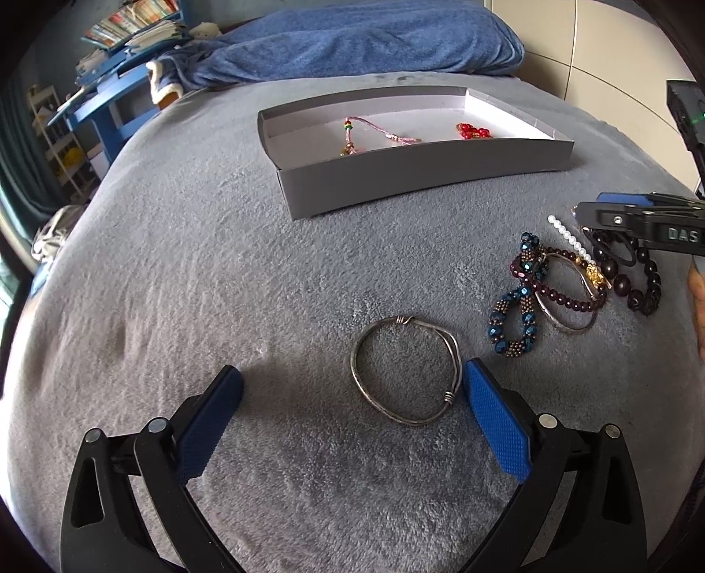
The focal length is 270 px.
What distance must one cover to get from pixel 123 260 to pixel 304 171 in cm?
16.3

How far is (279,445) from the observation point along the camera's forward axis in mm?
87

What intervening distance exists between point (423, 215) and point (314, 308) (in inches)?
3.53

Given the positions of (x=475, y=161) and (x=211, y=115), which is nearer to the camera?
(x=475, y=161)

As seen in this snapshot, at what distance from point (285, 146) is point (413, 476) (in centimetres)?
28.2

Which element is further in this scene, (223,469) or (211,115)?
(211,115)

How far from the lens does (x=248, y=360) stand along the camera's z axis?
4.33 inches

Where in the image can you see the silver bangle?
[405, 370]

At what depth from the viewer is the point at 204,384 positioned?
0.103m

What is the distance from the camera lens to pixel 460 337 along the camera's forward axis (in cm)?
11.0

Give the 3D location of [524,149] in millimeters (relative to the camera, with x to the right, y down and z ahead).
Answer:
(141, -116, 167)

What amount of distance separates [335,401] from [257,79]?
96.4cm

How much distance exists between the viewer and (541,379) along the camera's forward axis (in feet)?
0.303

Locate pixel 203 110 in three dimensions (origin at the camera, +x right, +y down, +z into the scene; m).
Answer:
(-0.350, -0.424, 0.461)

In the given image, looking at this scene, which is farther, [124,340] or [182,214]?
[182,214]

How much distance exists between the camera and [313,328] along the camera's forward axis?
0.118 meters

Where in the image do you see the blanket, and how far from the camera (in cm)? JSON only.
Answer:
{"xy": [198, 265], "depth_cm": 14.9}

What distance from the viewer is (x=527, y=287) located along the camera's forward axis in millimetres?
113

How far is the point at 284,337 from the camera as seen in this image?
11.6 cm
